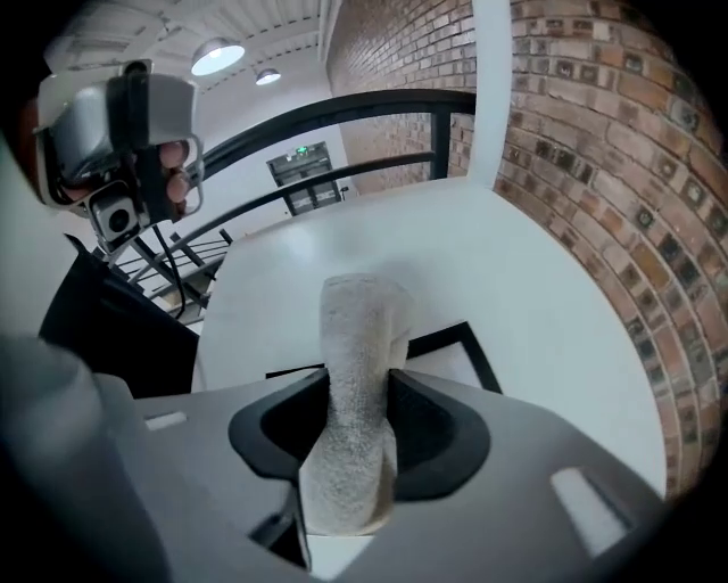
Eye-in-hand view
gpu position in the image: not in view
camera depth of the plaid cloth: not in the image
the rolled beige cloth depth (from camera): 96mm
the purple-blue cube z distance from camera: not found
